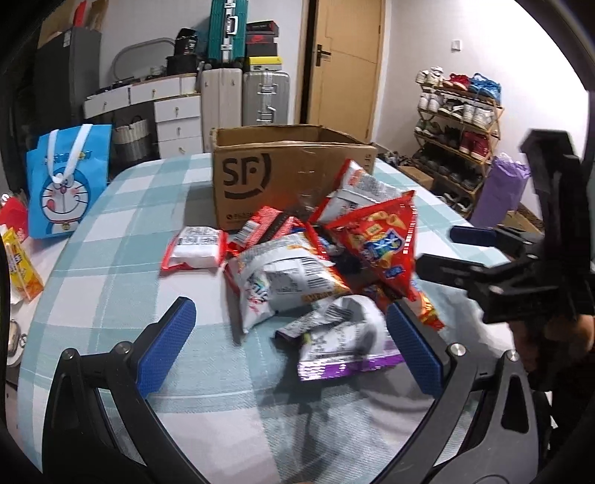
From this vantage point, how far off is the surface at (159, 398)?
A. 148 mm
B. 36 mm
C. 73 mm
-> A.
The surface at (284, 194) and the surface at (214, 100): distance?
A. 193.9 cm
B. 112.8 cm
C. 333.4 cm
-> A.
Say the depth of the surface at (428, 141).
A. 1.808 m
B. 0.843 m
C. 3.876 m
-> A.
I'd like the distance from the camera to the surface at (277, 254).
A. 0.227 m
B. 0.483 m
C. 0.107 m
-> A.
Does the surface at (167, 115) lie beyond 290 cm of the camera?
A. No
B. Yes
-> A.
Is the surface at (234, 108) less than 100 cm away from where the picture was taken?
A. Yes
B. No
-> B.
